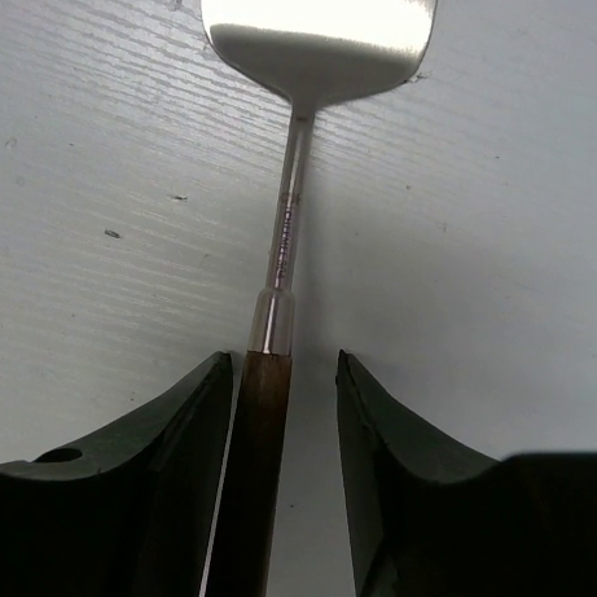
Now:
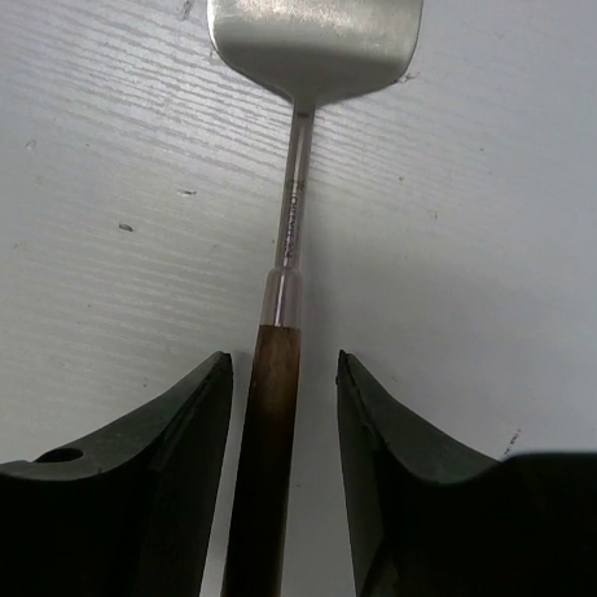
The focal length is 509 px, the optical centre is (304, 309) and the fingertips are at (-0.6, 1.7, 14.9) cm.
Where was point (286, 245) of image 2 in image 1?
[279, 264]
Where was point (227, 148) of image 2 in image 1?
[221, 150]
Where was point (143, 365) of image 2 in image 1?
[129, 378]
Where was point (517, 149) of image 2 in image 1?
[536, 157]
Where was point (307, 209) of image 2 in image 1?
[304, 218]
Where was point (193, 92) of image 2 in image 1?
[185, 89]
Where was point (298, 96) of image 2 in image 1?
[297, 98]
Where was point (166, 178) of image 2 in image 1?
[155, 181]
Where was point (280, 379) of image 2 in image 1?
[268, 405]
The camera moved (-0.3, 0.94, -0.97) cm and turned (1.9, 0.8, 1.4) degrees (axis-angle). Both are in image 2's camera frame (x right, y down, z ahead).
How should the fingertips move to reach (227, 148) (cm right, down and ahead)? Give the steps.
In image 1: (221, 150)
Lens distortion: small
Without the rotation = (221, 150) rotated by (-1.9, -0.8, -1.4) degrees = (211, 170)
Disparity in y = 170 − 148 = 22 px
Pixels from centre = 170 − 309 = -139 px
Depth = (focal length × move down − pixels from centre × move ahead) / disparity = (509 × 0.94 − (-139) × (-0.97)) / 22 = (478.46 − 134.83) / 22 = 343.63 / 22 = 15.6 cm
Right of the camera = (x − centre x) × depth / focal length = (227 − 304) × 15.6 / 509 = -2.4 cm
Down from the camera = (y − centre y) × depth / focal length = (148 − 309) × 15.6 / 509 = -4.9 cm
From the fingertips = (right, down, depth) − fingertips = (-2.4, -4.9, 15.6) − (-0.6, 1.7, 14.9) = (-1.8, -6.6, 0.7) cm
Between the fingers? no
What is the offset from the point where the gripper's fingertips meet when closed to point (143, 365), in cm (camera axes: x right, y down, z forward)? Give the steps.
In image 1: (129, 378)
Lens distortion: small
Without the rotation = (129, 378) rotated by (-1.9, -0.8, -1.4) degrees = (122, 400)
Disparity in y = 400 − 365 = 35 px
Pixels from centre = 400 − 309 = 91 px
Depth = (focal length × move down − pixels from centre × move ahead) / disparity = (509 × 0.94 − 91 × (-0.97)) / 35 = (478.46 − (-88.27)) / 35 = 566.73 / 35 = 16.2 cm
Right of the camera = (x − centre x) × depth / focal length = (143 − 304) × 16.2 / 509 = -5.1 cm
Down from the camera = (y − centre y) × depth / focal length = (365 − 309) × 16.2 / 509 = 1.8 cm
From the fingertips = (right, down, depth) − fingertips = (-5.1, 1.8, 16.2) − (-0.6, 1.7, 14.9) = (-4.5, 0.1, 1.3) cm
Between the fingers? maybe
